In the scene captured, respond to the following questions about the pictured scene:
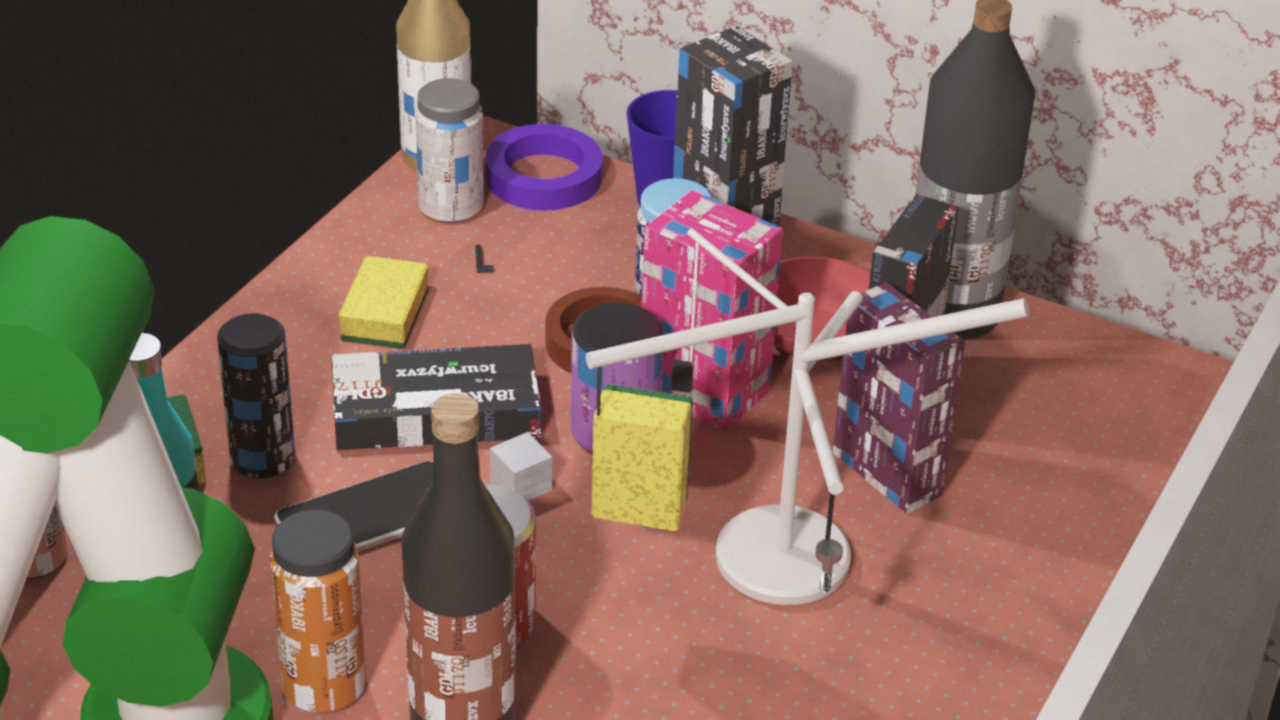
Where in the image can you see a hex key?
[479,261]

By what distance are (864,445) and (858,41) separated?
1.799 feet

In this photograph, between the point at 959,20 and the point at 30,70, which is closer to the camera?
the point at 959,20

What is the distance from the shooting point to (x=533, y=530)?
5.602 feet

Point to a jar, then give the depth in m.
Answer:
(449, 150), 2.126 m

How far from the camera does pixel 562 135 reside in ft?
7.41

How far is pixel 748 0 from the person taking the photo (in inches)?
91.81

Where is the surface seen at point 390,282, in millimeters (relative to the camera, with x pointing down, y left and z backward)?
(-68, 218, -2059)

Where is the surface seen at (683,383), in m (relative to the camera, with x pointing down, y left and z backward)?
(0.018, -0.034, -1.830)

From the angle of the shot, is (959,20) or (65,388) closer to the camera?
(65,388)

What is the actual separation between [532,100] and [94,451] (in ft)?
7.91

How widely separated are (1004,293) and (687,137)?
321mm

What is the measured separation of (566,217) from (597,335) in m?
0.34

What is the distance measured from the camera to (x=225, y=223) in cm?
353.7

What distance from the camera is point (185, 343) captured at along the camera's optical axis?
2032mm

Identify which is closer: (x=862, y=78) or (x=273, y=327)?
(x=273, y=327)

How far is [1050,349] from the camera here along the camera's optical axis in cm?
206.1

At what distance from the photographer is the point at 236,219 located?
3.55 m

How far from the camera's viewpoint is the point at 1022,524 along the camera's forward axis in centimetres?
188.3
